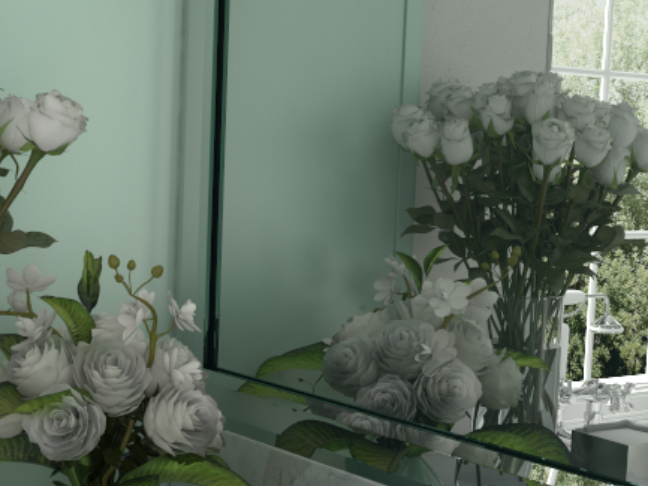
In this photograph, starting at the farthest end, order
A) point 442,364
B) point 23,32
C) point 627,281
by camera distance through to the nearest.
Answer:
point 23,32 → point 442,364 → point 627,281

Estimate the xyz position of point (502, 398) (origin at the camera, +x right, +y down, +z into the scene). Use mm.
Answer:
(184, 162, 1394)

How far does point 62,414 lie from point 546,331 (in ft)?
1.71

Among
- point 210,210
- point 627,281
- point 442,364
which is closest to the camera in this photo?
point 627,281

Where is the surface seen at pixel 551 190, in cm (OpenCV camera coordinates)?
(22, -5, 134)

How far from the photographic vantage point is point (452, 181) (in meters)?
1.45

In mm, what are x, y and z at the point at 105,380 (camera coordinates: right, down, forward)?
(-243, 153, 1457)

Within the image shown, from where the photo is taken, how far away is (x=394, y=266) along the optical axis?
152cm

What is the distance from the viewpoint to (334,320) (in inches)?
63.3

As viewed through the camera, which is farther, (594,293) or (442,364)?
(442,364)

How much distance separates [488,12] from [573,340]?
13.9 inches

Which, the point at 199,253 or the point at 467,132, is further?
the point at 199,253

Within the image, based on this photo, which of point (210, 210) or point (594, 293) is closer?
point (594, 293)

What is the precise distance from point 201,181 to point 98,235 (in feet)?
0.52

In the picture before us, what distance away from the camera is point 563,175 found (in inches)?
52.2

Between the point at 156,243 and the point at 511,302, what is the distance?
630 mm

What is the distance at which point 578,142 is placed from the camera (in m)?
1.31

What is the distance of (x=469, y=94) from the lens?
1.43 metres

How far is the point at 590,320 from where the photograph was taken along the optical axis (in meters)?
1.30

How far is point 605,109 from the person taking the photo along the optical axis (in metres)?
1.29

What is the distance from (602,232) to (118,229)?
0.75 m

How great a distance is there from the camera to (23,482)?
174 cm

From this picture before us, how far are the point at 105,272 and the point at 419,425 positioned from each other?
531mm
